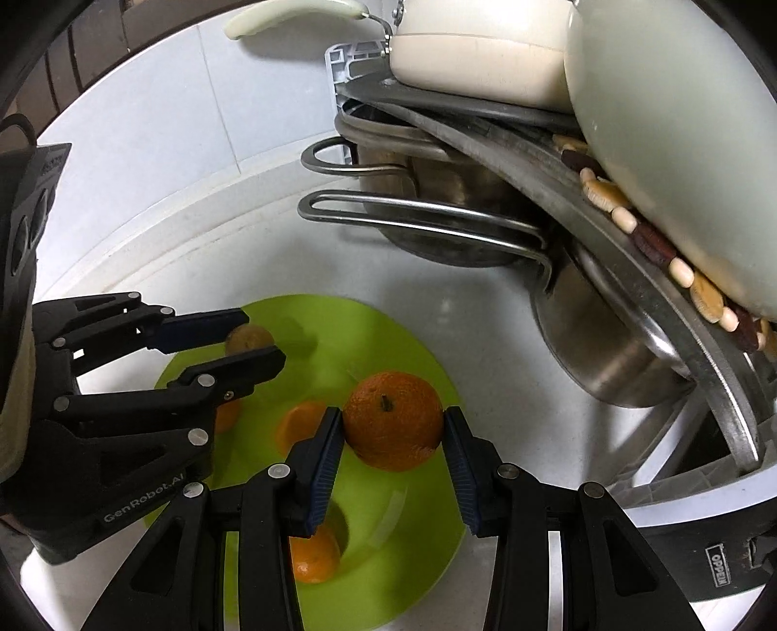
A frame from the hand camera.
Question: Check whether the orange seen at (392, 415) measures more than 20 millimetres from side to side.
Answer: Yes

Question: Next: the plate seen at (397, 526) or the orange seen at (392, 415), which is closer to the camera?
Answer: The orange

